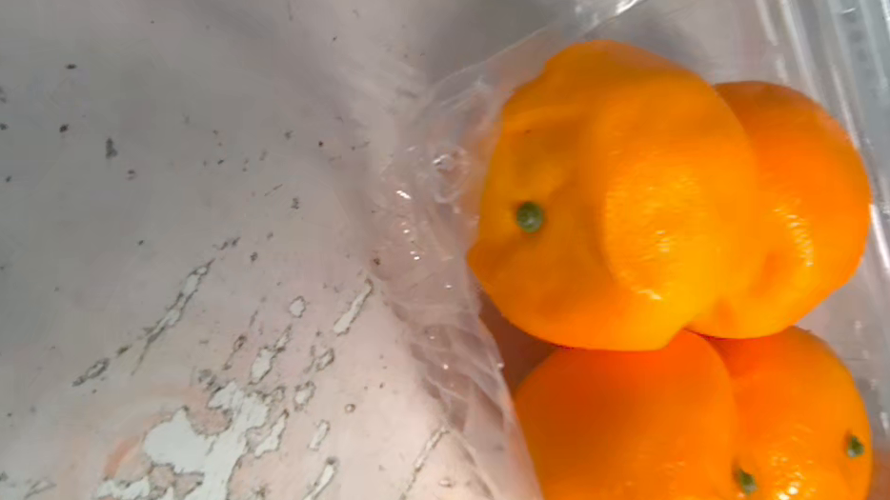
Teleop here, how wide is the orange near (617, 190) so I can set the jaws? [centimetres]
6.7 centimetres
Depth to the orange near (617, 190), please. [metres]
0.139 metres
